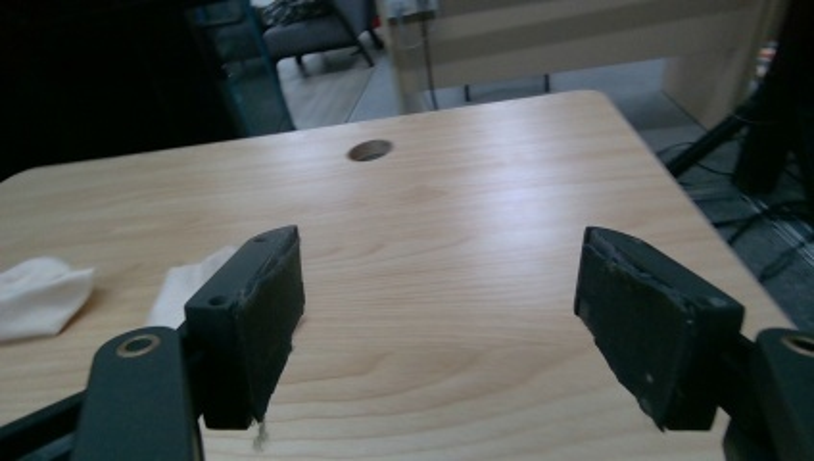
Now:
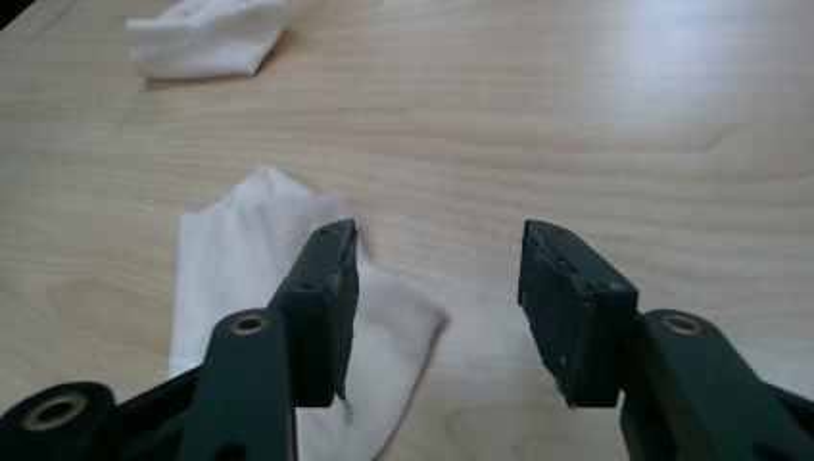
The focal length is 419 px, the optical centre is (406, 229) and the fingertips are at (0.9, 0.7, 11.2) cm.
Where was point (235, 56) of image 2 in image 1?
[40, 321]
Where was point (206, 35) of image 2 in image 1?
[14, 306]
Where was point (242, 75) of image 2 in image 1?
[45, 336]
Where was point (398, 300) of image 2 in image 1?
out of view
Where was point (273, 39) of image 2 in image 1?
[80, 303]
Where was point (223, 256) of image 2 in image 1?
out of view
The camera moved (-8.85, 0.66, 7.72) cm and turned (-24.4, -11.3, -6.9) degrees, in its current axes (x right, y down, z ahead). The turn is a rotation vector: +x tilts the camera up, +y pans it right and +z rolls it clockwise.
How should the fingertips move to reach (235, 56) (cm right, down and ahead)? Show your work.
Same point in image 1: (40, 321)
Lens distortion: small
With the camera's turn undone = (40, 321) rotated by (24.4, 11.3, 6.9) degrees = (164, 104)
Shift in x = 164 − 235 = -71 px
Pixels from centre = 164 − 406 = -242 px
Depth = (focal length × move right − pixels from centre × move ahead) ÷ shift = (419 × (-8.85) − (-242) × 7.72) ÷ (-71) = (-3708.15 − (-1868.24)) ÷ (-71) = -1839.91 ÷ (-71) = 25.9 cm
Right of the camera ≈ -10.7 cm
Down from the camera ≈ -10.8 cm
Offset = (right, down, depth) − fingertips = (-10.7, -10.8, 25.9) − (0.9, 0.7, 11.2) = (-11.6, -11.5, 14.7) cm
Would closing now pinch that exact spot? no
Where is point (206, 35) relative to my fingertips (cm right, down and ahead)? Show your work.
Same point in image 1: (14, 306)
Lens distortion: small
With the camera's turn undone = (14, 306) rotated by (24.4, 11.3, 6.9) degrees = (141, 88)
Shift in x = 141 − 206 = -65 px
Pixels from centre = 141 − 406 = -265 px
Depth = (focal length × move right − pixels from centre × move ahead) ÷ shift = (419 × (-8.85) − (-265) × 7.72) ÷ (-65) = (-3708.15 − (-2045.8)) ÷ (-65) = -1662.35 ÷ (-65) = 25.6 cm
Right of the camera ≈ -12.3 cm
Down from the camera ≈ -12.0 cm
Offset = (right, down, depth) − fingertips = (-12.3, -12.0, 25.6) − (0.9, 0.7, 11.2) = (-13.2, -12.7, 14.4) cm
Would closing now pinch that exact spot? no
